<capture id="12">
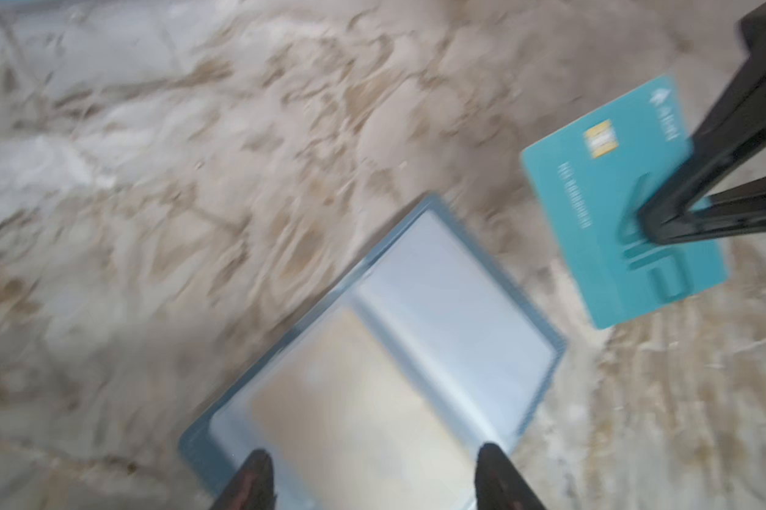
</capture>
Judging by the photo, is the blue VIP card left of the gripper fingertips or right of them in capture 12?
right

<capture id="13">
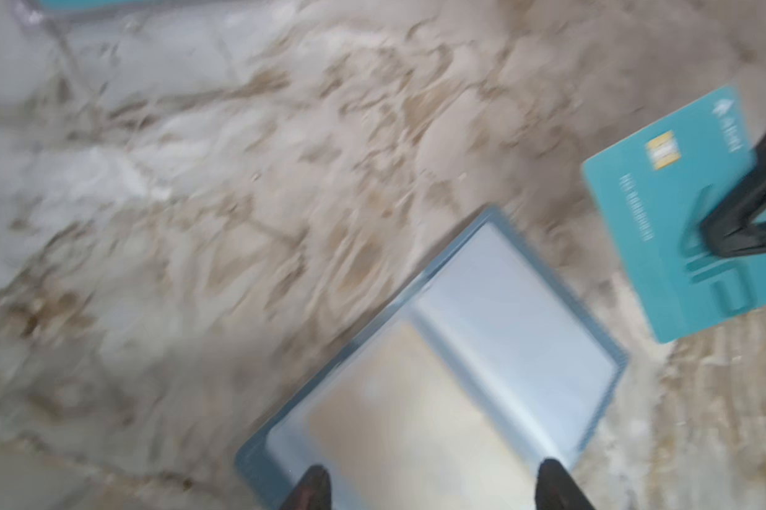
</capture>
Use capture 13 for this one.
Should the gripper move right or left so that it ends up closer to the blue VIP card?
right

